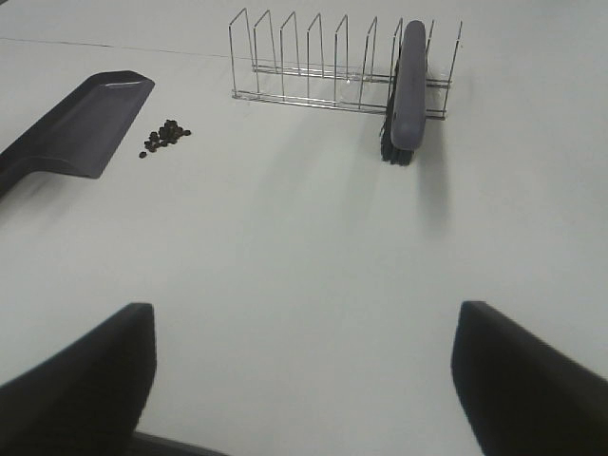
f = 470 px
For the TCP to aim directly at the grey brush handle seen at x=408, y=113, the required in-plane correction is 0.097m right and 0.005m up.
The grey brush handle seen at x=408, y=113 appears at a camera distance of 0.410m.
